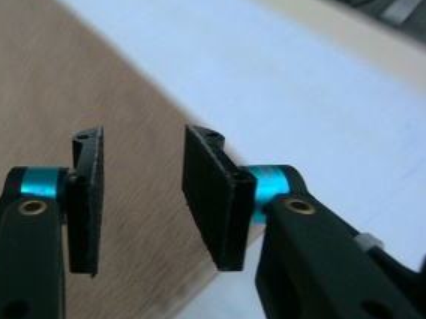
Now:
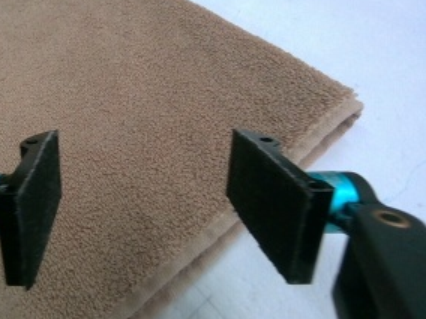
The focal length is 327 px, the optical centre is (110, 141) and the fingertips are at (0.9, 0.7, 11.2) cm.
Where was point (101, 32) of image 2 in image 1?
[47, 95]
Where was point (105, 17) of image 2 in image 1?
[53, 77]
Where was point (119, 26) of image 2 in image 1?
[65, 90]
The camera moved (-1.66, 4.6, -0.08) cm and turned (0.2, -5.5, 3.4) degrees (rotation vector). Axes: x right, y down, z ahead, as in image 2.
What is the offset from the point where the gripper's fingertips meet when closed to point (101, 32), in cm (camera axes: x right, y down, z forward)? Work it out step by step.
Same point in image 1: (47, 95)
Lens distortion: small
Corrected for the turn = (47, 95) rotated by (-0.2, 5.5, -3.4) degrees = (77, 100)
Disparity in y = 100 - 32 = 68 px
Pixels from centre = 100 - 141 = -41 px
Depth = (focal length * move down - pixels from centre * move ahead) / disparity = (327 * 4.6 - (-41) * (-0.08)) / 68 = (1504.2 - 3.28) / 68 = 1500.92 / 68 = 22.1 cm
Right of the camera = (x - centre x) * depth / focal length = (101 - 110) * 22.1 / 327 = -0.6 cm
Down from the camera = (y - centre y) * depth / focal length = (32 - 141) * 22.1 / 327 = -7.4 cm
From the fingertips = (right, down, depth) - fingertips = (-0.6, -7.4, 22.1) - (0.9, 0.7, 11.2) = (-1.5, -8.1, 10.9) cm
If I closed now, would that point be between the fingertips? no
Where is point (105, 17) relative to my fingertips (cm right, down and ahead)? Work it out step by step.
Same point in image 1: (53, 77)
Lens distortion: small
Corrected for the turn = (53, 77) rotated by (-0.2, 5.5, -3.4) degrees = (81, 81)
Disparity in y = 81 - 17 = 64 px
Pixels from centre = 81 - 141 = -60 px
Depth = (focal length * move down - pixels from centre * move ahead) / disparity = (327 * 4.6 - (-60) * (-0.08)) / 64 = (1504.2 - 4.8) / 64 = 1499.4 / 64 = 23.4 cm
Right of the camera = (x - centre x) * depth / focal length = (105 - 110) * 23.4 / 327 = -0.4 cm
Down from the camera = (y - centre y) * depth / focal length = (17 - 141) * 23.4 / 327 = -8.9 cm
From the fingertips = (right, down, depth) - fingertips = (-0.4, -8.9, 23.4) - (0.9, 0.7, 11.2) = (-1.3, -9.6, 12.2) cm
If I closed now, would that point be between the fingertips? no
